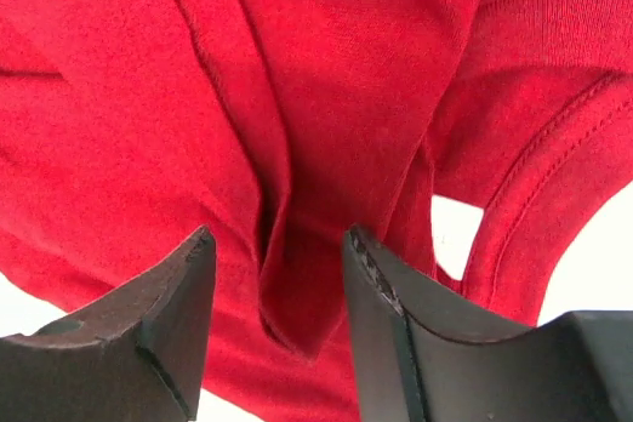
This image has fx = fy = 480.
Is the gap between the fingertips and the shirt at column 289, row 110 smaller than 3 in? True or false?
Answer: true
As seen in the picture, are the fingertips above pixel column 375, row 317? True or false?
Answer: true
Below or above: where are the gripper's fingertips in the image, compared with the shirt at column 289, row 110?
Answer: below
